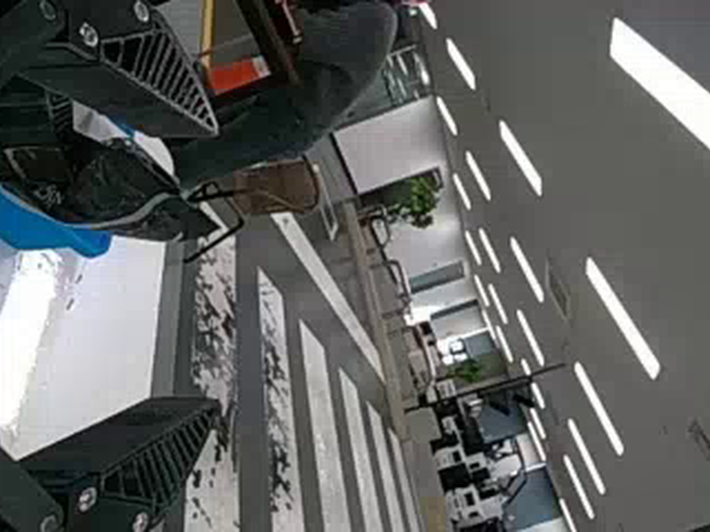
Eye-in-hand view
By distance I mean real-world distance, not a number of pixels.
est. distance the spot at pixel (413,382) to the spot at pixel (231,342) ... 17.7 feet
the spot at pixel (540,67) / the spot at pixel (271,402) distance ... 12.7 feet
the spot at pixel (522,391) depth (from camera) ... 22.6 feet
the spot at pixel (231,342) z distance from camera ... 8.8 feet
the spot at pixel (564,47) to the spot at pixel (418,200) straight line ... 16.8 feet
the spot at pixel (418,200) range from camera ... 29.4 feet
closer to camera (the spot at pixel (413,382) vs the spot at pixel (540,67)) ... the spot at pixel (540,67)
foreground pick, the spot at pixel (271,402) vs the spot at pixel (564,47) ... the spot at pixel (271,402)
